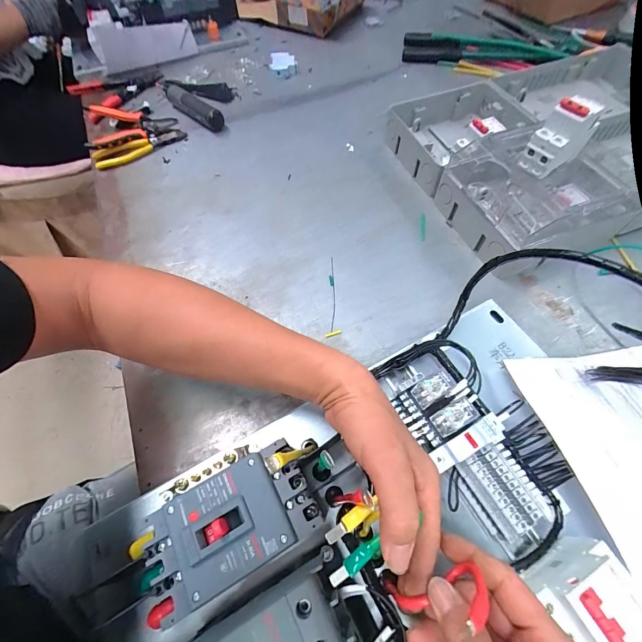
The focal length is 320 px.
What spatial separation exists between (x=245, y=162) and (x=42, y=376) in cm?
98.5

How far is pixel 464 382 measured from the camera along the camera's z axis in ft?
1.077

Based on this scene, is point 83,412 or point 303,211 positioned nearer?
point 303,211

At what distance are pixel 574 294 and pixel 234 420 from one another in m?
0.467

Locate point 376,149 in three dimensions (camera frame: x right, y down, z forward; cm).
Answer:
(10.3, -31.7, 59.2)

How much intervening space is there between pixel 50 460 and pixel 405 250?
111.6 centimetres

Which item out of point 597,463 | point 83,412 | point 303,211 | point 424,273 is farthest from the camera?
point 83,412

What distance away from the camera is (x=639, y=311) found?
417 mm

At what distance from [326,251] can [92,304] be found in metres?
0.309

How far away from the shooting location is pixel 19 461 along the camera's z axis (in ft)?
2.940

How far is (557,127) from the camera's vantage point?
0.369 metres

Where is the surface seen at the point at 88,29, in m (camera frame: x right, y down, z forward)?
(-0.486, -0.612, 0.670)

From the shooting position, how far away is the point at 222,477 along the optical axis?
0.845 ft

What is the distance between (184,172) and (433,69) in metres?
0.613

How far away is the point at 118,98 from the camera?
25.66 inches

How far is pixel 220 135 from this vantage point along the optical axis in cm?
58.3

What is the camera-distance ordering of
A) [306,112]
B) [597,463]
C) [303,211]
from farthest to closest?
[306,112]
[303,211]
[597,463]

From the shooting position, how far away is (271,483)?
267 mm

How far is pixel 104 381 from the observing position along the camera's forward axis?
3.347 feet

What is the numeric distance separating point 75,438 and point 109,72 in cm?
97.0

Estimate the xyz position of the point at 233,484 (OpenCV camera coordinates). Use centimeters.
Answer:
(-7.1, 13.2, 25.7)

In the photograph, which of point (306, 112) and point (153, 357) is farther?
point (306, 112)
